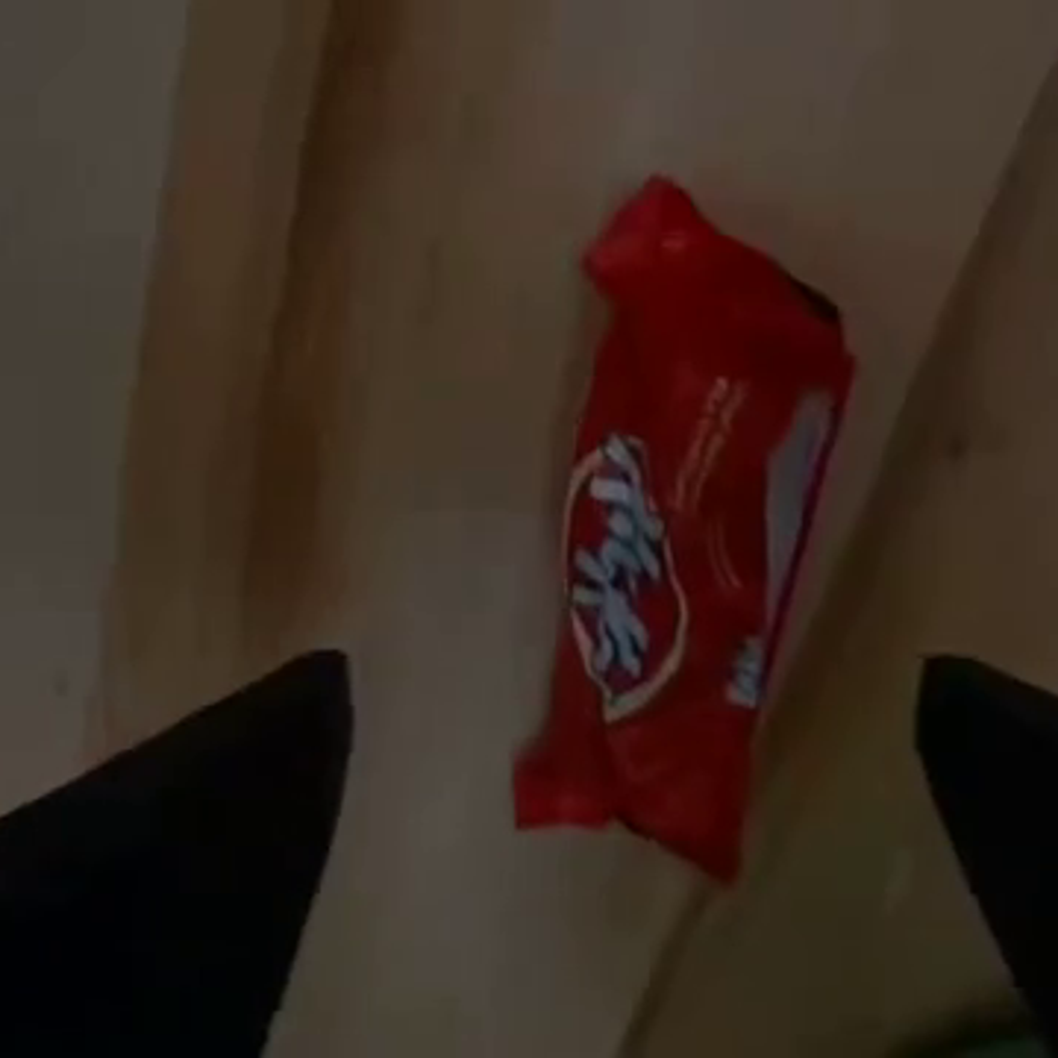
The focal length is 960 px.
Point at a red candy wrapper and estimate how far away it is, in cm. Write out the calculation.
Position in the image: (721, 357)
Edge pixels: (569, 501), (801, 554)
Span in pixels = √((801 − 569)² + (554 − 501)²) = 238 px
Real span ≈ 2.8 cm
Depth = focal length × real span ÷ span in pixels = 960 × 2.8 ÷ 238 = 11.3 cm
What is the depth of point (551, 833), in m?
0.145
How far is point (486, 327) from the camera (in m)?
0.115
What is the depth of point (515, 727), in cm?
13.6
